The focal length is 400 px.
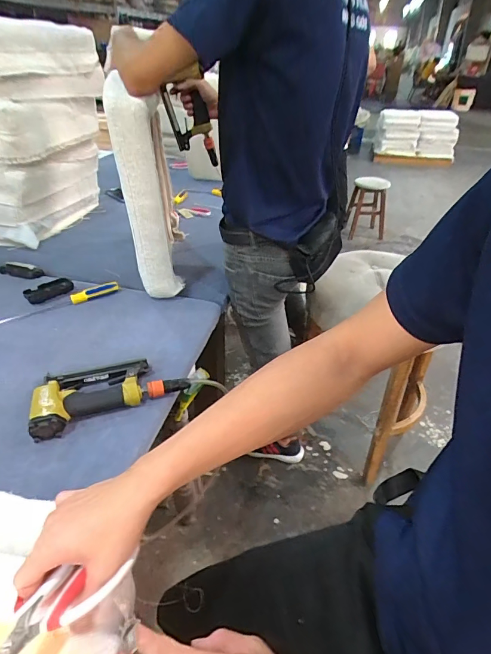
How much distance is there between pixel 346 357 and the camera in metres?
0.423

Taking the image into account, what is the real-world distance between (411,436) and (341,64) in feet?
4.679

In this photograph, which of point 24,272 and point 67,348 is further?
point 24,272

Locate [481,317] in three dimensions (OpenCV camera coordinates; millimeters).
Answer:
(173, -7, 289)

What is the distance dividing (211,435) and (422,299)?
235 mm

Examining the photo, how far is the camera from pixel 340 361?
0.425 meters

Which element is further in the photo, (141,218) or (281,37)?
(141,218)

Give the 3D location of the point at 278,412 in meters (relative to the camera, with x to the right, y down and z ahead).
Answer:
(0.035, 0.089, 0.411)

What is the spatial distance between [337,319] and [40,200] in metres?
0.971

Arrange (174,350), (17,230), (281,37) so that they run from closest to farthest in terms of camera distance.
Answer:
(281,37)
(174,350)
(17,230)

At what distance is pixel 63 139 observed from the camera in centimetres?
122.0

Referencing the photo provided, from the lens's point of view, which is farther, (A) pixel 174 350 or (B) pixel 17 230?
(B) pixel 17 230

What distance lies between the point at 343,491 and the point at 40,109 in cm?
153.2

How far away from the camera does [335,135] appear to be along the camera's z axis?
0.782 m

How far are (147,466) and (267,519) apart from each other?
3.673ft

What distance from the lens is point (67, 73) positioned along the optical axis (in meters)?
1.220

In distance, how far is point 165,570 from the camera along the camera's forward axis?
4.016 feet

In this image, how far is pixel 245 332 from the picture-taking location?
1.060 meters

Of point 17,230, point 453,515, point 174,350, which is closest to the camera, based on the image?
point 453,515

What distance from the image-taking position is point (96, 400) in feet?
2.221

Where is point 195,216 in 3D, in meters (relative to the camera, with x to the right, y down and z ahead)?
(-0.189, -0.413, 1.481)

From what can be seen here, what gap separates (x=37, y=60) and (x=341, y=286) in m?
1.086

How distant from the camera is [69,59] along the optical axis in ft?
4.044
